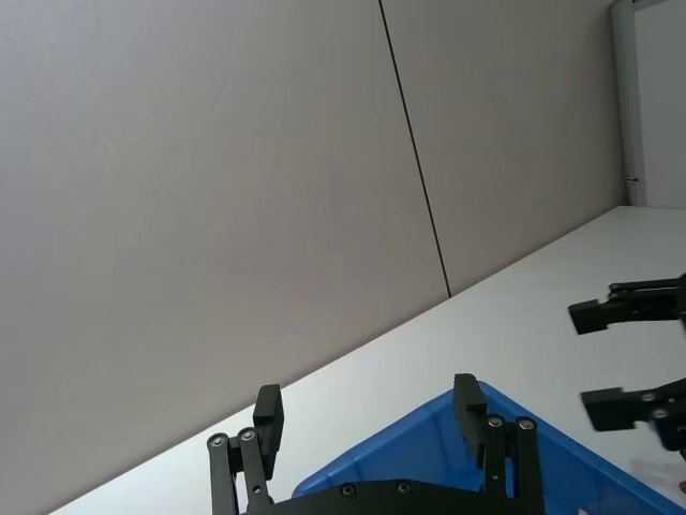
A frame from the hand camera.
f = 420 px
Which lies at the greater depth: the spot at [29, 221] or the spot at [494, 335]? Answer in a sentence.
The spot at [494, 335] is the farther one.
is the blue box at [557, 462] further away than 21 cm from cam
Yes.
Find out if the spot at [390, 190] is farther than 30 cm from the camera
Yes.
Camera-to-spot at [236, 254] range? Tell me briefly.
About 50.2 cm.
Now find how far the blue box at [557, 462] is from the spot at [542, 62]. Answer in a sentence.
It's about 60.8 cm.
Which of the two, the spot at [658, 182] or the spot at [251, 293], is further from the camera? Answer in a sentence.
The spot at [658, 182] lies farther out.
